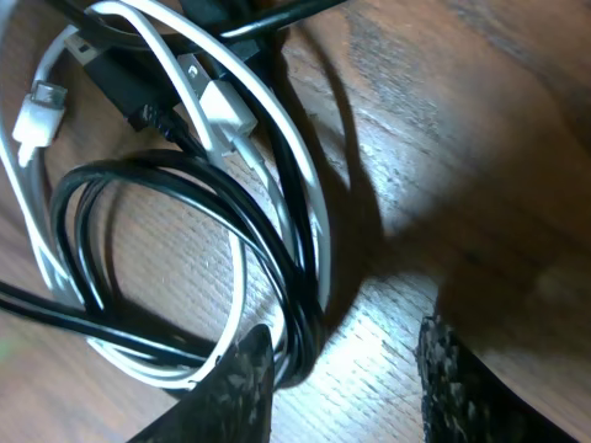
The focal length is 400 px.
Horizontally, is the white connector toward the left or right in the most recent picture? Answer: Left.
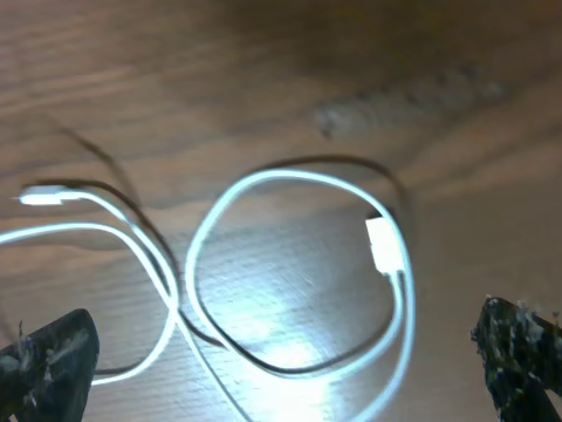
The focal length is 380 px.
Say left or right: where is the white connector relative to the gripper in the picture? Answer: Right.
